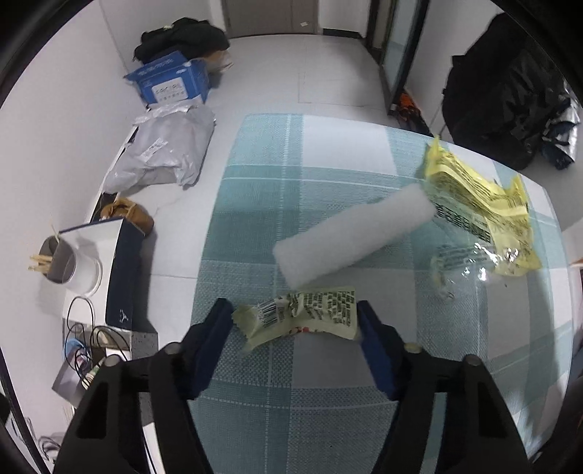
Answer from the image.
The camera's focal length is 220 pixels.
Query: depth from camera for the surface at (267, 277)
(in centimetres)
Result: Around 12.8 centimetres
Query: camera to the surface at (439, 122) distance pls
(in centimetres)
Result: Around 58.9 centimetres
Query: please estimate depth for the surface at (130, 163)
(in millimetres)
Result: Around 547 millimetres
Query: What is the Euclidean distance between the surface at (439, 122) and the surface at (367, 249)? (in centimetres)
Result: Around 83.6 centimetres
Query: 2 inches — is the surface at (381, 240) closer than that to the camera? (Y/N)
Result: N
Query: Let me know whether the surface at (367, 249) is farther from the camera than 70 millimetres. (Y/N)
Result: Y
